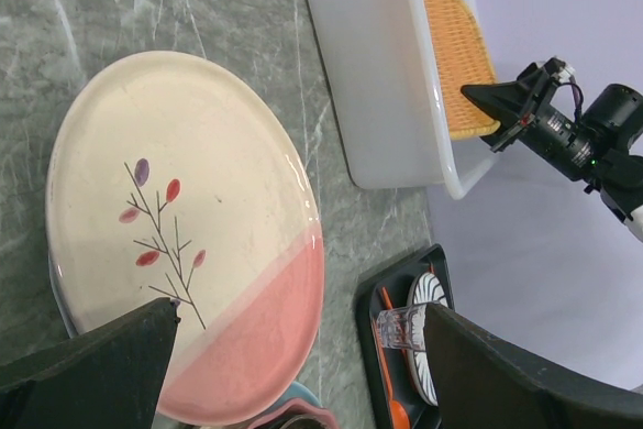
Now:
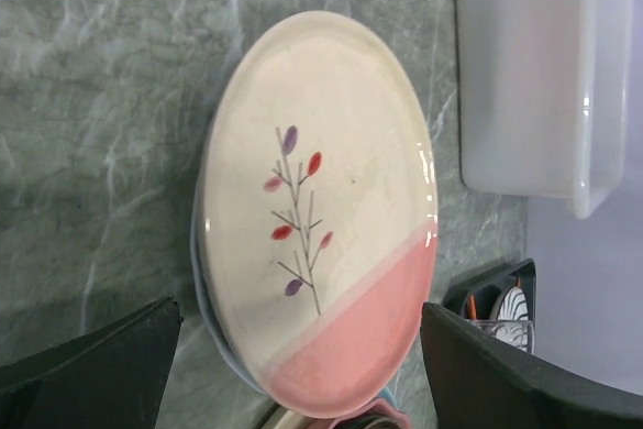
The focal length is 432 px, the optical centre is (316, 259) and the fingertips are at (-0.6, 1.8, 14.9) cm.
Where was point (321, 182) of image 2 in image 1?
[184, 205]
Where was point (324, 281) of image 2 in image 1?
[205, 296]
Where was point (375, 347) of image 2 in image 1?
[274, 350]
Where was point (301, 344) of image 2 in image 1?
[190, 360]
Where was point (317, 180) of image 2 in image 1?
[178, 205]
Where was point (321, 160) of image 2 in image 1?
[180, 185]
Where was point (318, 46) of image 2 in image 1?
[156, 82]
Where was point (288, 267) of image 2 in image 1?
[161, 290]
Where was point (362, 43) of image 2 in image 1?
[203, 73]
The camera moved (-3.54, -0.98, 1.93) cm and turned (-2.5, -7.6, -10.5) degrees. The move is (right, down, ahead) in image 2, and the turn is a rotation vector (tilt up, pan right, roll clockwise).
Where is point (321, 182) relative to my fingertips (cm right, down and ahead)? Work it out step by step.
Same point in image 1: (184, 205)
Lens distortion: small
Corrected for the turn = (184, 205) rotated by (2.5, 7.6, 10.5) degrees = (257, 170)
Parallax in x = 257 − 321 = -64 px
Pixels from centre = 257 − 316 = -59 px
Depth = (focal length × move right − pixels from centre × move ahead) / parallax = (432 × (-3.54) − (-59) × 1.93) / (-64) = (-1529.28 − (-113.87)) / (-64) = -1415.41 / (-64) = 22.1 cm
Right of the camera = (x − centre x) × depth / focal length = (321 − 316) × 22.1 / 432 = 0.3 cm
Down from the camera = (y − centre y) × depth / focal length = (182 − 259) × 22.1 / 432 = -3.9 cm
From the fingertips = (right, down, depth) − fingertips = (0.3, -3.9, 22.1) − (-0.6, 1.8, 14.9) = (0.9, -5.7, 7.2) cm
Between the fingers? no
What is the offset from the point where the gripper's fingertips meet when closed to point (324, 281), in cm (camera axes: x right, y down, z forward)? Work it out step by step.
Same point in image 1: (205, 296)
Lens distortion: small
Corrected for the turn = (205, 296) rotated by (2.5, 7.6, 10.5) degrees = (261, 261)
Parallax in x = 261 − 324 = -63 px
Pixels from centre = 261 − 316 = -55 px
Depth = (focal length × move right − pixels from centre × move ahead) / parallax = (432 × (-3.54) − (-55) × 1.93) / (-63) = (-1529.28 − (-106.15)) / (-63) = -1423.13 / (-63) = 22.6 cm
Right of the camera = (x − centre x) × depth / focal length = (324 − 316) × 22.6 / 432 = 0.4 cm
Down from the camera = (y − centre y) × depth / focal length = (281 − 259) × 22.6 / 432 = 1.2 cm
From the fingertips = (right, down, depth) − fingertips = (0.4, 1.2, 22.6) − (-0.6, 1.8, 14.9) = (1.0, -0.6, 7.7) cm
Between the fingers? no
